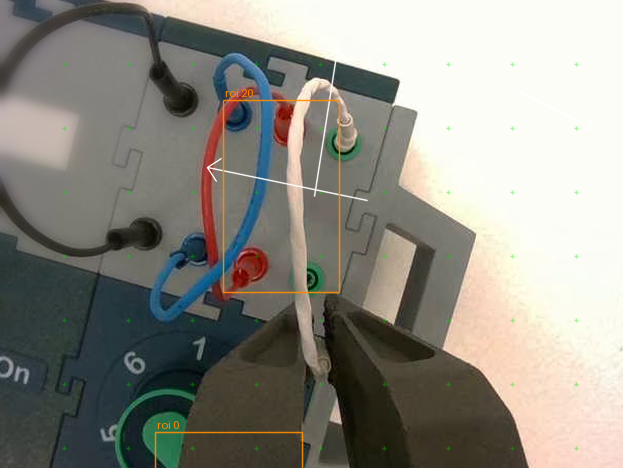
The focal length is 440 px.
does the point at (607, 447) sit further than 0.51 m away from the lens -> No.
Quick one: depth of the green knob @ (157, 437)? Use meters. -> 0.163 m.
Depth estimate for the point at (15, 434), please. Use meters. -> 0.183 m.
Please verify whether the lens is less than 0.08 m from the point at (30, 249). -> No.
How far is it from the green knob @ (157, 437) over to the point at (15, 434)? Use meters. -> 0.073 m.
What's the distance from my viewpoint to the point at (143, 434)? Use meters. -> 0.162 m.
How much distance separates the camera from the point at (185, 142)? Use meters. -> 0.179 m.
